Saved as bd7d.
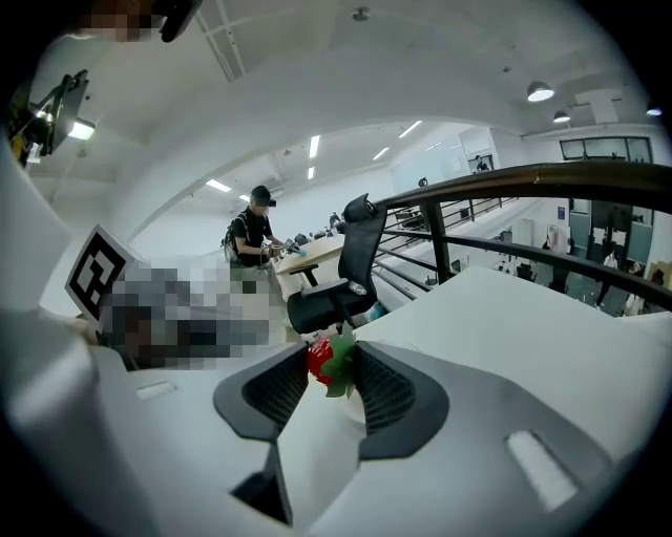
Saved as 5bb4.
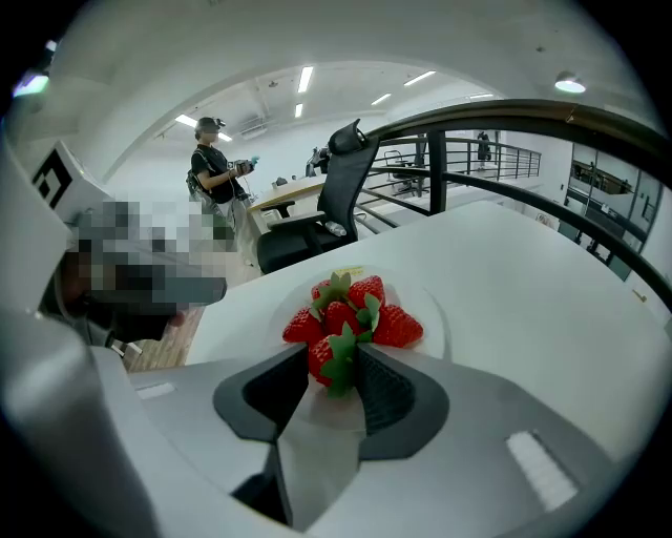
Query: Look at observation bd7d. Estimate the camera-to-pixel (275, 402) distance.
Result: 63mm.
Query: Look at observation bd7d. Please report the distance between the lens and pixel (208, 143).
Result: 1370mm.
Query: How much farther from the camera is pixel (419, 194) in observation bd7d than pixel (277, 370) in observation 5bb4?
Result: 542mm.
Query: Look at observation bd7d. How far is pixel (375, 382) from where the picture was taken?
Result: 72mm.
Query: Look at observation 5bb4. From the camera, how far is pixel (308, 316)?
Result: 125mm.
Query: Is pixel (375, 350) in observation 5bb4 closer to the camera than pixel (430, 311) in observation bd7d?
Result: Yes.
